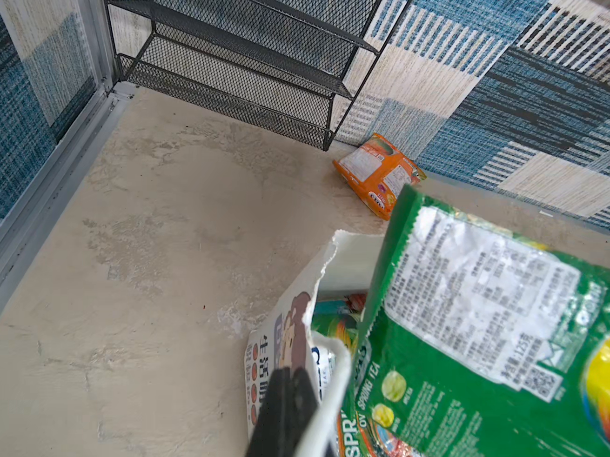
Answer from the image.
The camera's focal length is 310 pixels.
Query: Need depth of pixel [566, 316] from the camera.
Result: 126 mm
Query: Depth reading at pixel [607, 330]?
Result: 122 mm
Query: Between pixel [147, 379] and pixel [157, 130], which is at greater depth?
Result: pixel [157, 130]
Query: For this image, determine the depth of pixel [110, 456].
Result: 316 mm
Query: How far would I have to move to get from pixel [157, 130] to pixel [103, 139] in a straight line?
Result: 81 mm
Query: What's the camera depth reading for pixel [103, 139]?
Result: 473 mm
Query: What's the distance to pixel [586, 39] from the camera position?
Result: 475 mm
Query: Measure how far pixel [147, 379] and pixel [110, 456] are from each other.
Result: 68 mm
